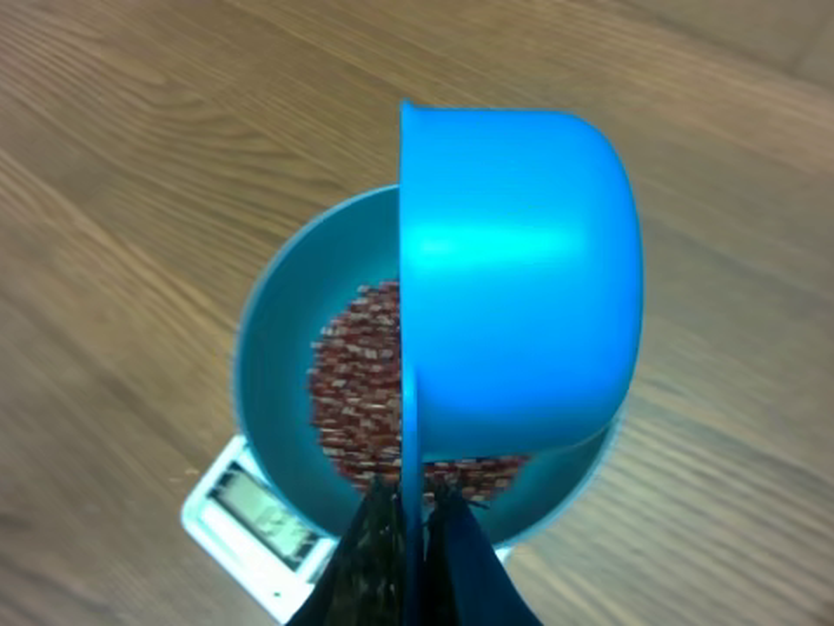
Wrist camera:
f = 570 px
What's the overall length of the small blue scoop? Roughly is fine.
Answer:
Roughly 67 mm
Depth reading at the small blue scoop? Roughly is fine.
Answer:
Roughly 95 mm
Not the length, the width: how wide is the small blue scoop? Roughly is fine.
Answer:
Roughly 43 mm
